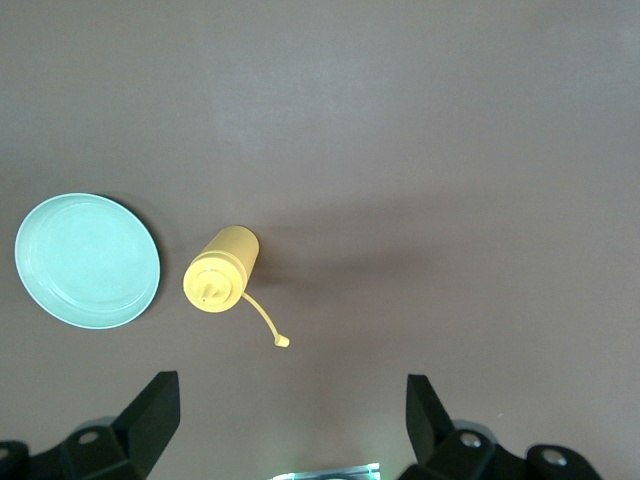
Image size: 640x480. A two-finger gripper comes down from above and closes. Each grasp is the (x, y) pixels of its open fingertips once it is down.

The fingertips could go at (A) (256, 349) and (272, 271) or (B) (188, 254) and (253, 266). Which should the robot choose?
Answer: B

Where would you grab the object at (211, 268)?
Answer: [[186, 260], [253, 280]]

